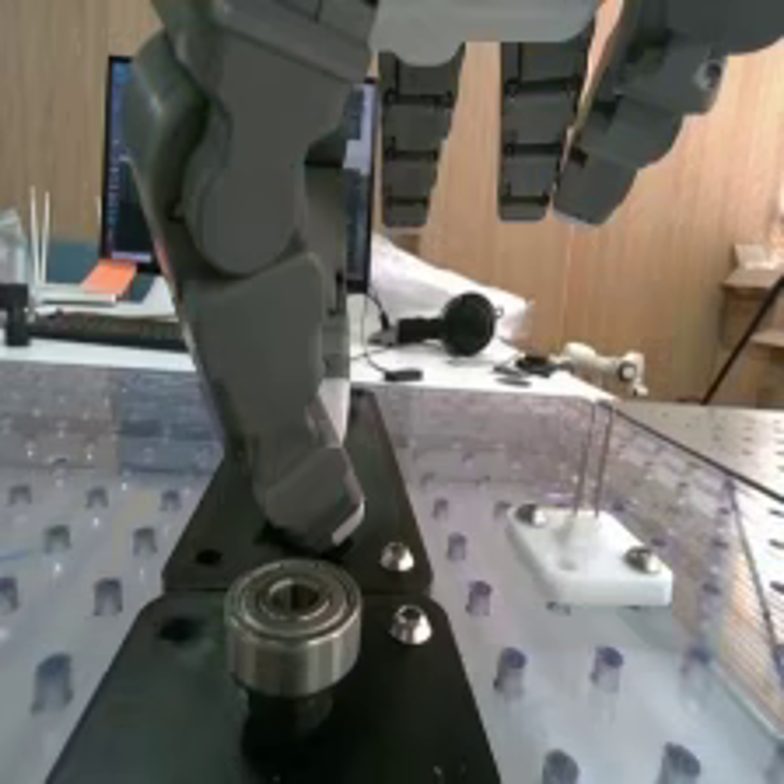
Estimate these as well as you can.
**Question:** Where in 3D space is the round metal bearing, relative to the camera? Use the camera axes x right, y down, z forward and give the answer in centimeters.
**Answer:** (-1.7, 2.9, 7.9)

